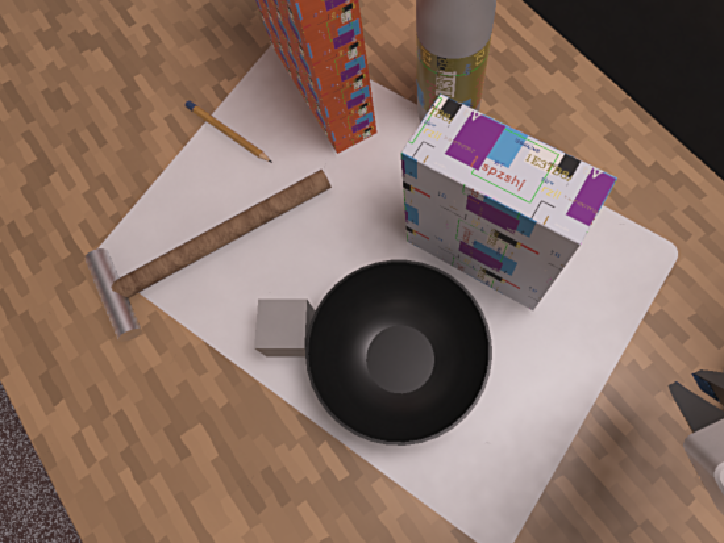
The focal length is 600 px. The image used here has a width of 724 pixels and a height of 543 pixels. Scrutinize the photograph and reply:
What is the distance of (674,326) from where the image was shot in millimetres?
631

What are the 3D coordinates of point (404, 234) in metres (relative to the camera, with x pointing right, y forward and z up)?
(0.050, 0.691, 0.043)

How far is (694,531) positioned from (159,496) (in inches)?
20.87

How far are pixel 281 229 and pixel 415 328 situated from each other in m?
0.198

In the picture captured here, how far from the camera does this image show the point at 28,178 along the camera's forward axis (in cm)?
76.6

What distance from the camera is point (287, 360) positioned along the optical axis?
66.0 cm

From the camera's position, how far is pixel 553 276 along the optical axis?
535 millimetres

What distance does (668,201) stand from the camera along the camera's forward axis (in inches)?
26.52

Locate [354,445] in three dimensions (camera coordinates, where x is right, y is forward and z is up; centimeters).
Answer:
(-0.7, 62.6, -18.0)

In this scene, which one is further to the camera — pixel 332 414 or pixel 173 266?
pixel 173 266

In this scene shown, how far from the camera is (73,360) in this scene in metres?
0.685

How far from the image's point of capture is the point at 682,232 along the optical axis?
66.1 centimetres

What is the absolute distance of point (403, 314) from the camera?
65.6cm

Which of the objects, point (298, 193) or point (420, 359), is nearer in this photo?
point (420, 359)

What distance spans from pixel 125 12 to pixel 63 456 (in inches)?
23.26

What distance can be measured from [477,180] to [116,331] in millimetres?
431
